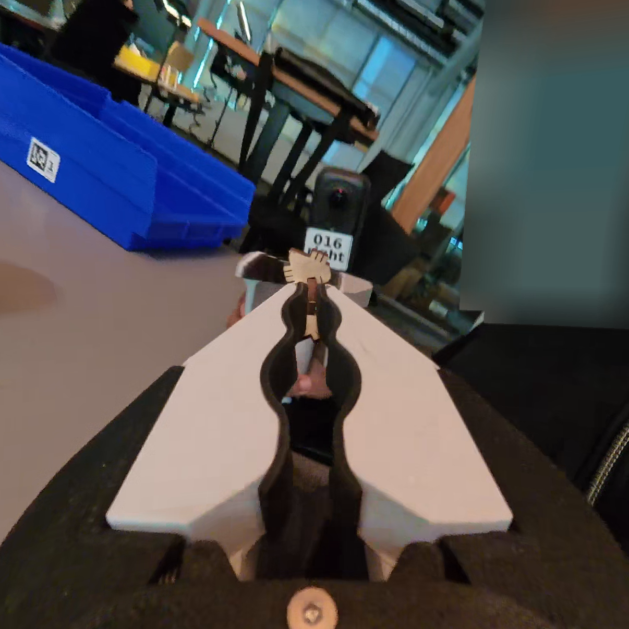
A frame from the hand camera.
What's the distance from my viewpoint to point 265,459 (mm)?
73 mm

From the viewpoint of this shot, is point 36,30 under 5000 mm away? Answer yes or no.
Yes

Which of these is closer to the viewer: point 81,479 or point 623,353?
Point 81,479

Tell me the distance from the viewpoint to point 552,371. Use mm.
268 mm

